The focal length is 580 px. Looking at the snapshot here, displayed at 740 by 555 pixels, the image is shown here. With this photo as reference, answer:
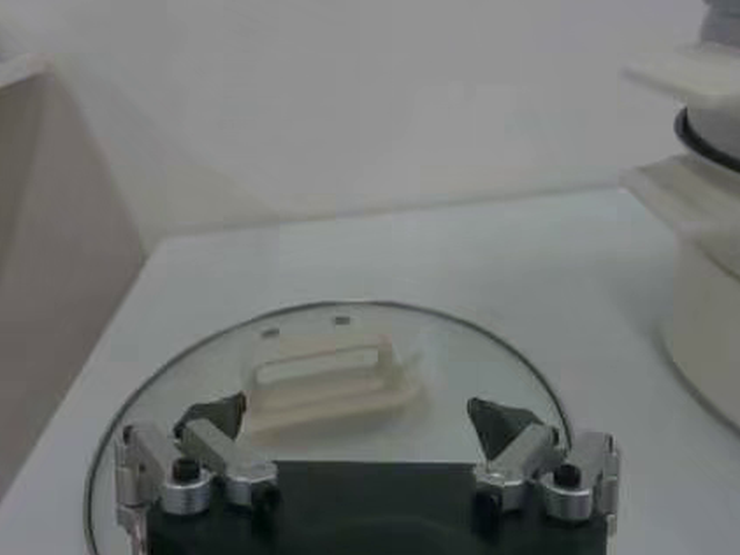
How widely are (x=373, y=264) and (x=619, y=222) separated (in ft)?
0.772

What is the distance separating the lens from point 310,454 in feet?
1.096

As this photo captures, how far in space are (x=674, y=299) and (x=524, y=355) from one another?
9.8cm

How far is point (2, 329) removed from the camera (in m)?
0.689

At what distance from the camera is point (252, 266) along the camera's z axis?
1.787 feet

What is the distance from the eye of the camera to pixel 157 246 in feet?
2.126

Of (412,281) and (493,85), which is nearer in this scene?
(412,281)

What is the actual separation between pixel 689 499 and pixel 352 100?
442 mm

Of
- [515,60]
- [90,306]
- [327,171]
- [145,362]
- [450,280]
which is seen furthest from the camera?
[90,306]

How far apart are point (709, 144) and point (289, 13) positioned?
389mm

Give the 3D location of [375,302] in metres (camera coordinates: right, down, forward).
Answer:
(0.003, 0.020, 0.468)

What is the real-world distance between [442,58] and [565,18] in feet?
0.392

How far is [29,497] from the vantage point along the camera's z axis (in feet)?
1.069

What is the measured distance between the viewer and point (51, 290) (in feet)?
2.189

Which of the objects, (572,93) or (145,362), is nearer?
(145,362)

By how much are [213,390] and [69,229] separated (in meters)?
0.363

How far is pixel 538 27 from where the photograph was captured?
554 mm

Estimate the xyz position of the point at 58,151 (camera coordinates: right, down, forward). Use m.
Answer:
(-0.330, -0.133, 0.590)

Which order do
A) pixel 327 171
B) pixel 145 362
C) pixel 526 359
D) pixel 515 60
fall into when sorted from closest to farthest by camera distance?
pixel 526 359 < pixel 145 362 < pixel 515 60 < pixel 327 171

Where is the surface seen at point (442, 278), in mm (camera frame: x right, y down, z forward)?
(60, 1, 496)

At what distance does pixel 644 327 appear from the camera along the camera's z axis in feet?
1.363

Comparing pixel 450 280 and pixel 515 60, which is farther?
pixel 515 60

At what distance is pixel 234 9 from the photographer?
0.534 m
